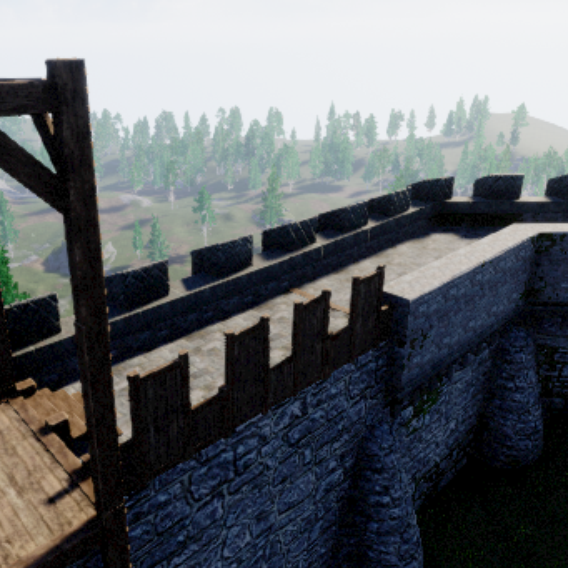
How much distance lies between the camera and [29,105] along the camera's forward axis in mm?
4856

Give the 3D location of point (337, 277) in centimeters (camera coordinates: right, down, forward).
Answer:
(158, -25, 1774)

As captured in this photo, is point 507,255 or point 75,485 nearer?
point 75,485

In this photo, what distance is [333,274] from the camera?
1804 cm

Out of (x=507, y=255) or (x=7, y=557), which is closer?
(x=7, y=557)

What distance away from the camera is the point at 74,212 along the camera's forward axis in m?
5.51

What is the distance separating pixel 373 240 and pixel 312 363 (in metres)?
8.74

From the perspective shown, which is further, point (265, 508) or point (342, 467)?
point (342, 467)

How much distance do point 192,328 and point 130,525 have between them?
5587mm

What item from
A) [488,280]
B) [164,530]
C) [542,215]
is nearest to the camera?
[164,530]

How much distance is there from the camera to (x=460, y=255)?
55.6 ft

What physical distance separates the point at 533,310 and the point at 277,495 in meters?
12.6

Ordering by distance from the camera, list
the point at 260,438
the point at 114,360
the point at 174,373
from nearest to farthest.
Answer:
the point at 174,373 < the point at 260,438 < the point at 114,360

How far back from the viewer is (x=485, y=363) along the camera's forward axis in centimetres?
2059

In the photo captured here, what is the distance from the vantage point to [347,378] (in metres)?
13.6

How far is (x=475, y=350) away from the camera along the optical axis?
63.1 feet

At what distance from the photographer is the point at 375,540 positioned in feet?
50.9

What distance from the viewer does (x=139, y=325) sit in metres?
12.6

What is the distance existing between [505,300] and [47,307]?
14.5 m

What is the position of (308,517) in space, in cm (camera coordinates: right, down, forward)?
(49, 583, 1411)

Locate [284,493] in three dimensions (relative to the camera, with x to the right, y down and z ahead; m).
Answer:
(-0.12, 4.84, 12.89)

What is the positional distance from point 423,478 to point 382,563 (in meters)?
4.33

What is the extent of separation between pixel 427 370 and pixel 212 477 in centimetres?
736
